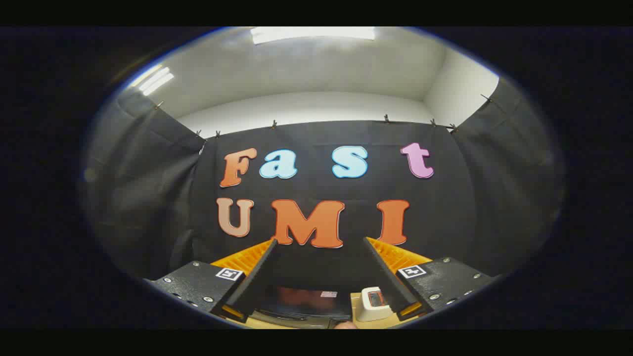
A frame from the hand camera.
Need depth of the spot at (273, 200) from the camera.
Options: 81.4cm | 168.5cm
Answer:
81.4cm
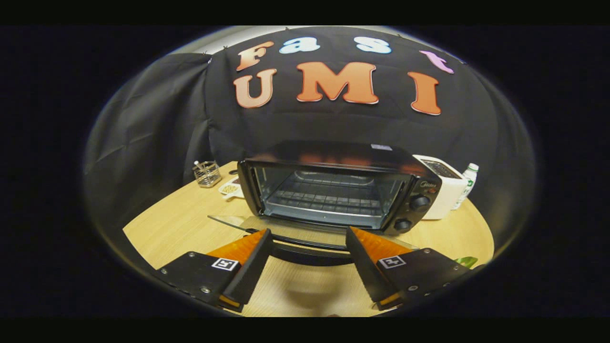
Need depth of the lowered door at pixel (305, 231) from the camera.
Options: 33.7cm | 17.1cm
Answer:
33.7cm
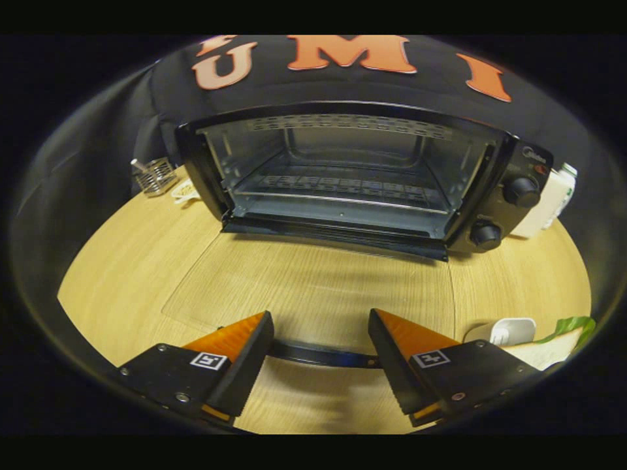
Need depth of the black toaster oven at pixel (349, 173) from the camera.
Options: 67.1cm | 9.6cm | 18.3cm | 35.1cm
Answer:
35.1cm
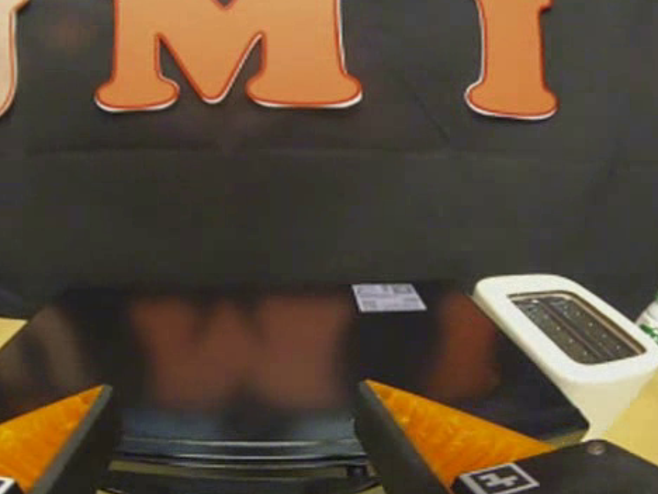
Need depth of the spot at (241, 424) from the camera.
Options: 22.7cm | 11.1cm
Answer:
22.7cm
